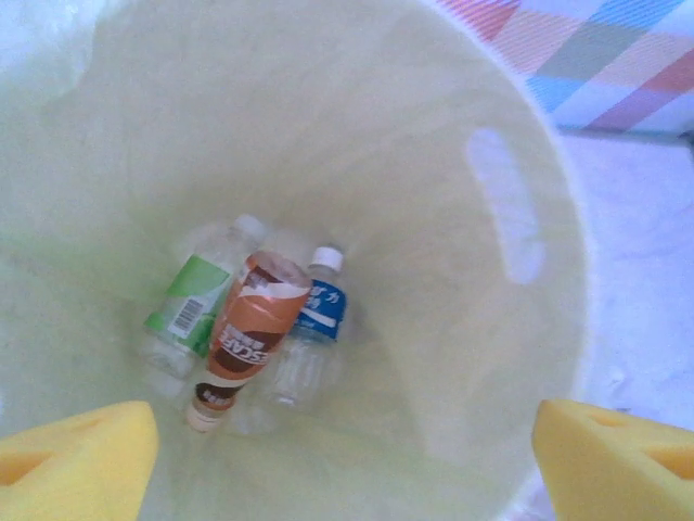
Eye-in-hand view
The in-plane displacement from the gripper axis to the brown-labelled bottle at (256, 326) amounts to 6.5 centimeters to the left and 11.6 centimeters down.
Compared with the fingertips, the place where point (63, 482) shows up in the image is lower.
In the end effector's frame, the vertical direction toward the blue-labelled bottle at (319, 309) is down.
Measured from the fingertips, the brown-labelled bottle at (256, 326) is 24.4 centimeters away.
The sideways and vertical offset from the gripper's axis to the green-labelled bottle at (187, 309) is 13.0 centimeters to the left and 12.2 centimeters down.
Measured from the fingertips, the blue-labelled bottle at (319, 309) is 29.7 centimeters away.
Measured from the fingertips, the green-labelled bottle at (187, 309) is 29.7 centimeters away.
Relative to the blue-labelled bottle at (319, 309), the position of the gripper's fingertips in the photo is lower.
